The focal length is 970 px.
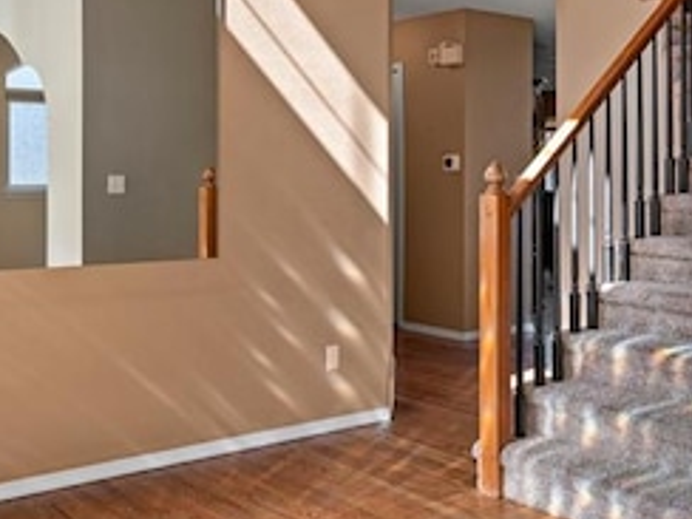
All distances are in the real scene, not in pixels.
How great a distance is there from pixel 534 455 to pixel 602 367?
1.72ft

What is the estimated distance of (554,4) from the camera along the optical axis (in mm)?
6644

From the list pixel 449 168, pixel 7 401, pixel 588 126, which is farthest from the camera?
pixel 449 168

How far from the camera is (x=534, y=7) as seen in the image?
275 inches

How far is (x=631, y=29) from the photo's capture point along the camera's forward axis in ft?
18.4

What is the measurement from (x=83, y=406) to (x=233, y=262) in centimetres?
95

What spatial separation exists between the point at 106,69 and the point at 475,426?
2540 millimetres

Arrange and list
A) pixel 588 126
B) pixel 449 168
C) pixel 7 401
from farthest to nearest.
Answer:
1. pixel 449 168
2. pixel 588 126
3. pixel 7 401

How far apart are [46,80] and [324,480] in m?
2.01

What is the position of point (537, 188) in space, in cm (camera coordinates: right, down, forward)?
(78, -31, 412)

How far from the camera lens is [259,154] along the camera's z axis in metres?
4.48

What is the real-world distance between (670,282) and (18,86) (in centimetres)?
293

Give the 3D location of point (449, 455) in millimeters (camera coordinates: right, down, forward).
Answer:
(444, 862, 4531)

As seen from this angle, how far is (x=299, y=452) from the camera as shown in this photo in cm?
451

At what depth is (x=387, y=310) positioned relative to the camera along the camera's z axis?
5086mm

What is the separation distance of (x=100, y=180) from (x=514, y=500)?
211cm

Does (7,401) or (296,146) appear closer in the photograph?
(7,401)

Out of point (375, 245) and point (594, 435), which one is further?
point (375, 245)

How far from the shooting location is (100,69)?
159 inches

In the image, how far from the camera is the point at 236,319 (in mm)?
4445

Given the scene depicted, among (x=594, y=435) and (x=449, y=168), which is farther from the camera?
(x=449, y=168)

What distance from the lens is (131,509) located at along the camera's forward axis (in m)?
3.72

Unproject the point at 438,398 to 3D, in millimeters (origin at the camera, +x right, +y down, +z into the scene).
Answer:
(494, 762, 5630)
